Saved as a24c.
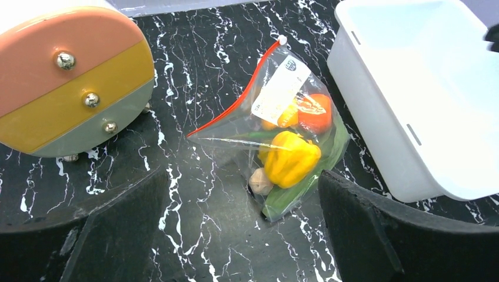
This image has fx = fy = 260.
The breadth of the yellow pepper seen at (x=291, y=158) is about 83 millimeters.
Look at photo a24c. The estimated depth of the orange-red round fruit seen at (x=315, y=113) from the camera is 428 millimeters.
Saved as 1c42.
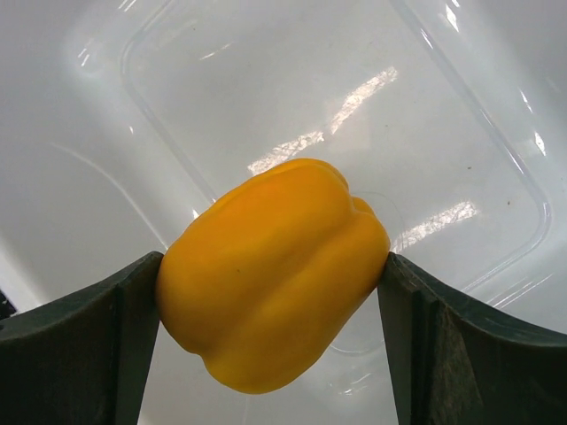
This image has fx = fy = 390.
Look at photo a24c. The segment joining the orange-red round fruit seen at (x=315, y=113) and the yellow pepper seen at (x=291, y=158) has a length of 100 millimeters.
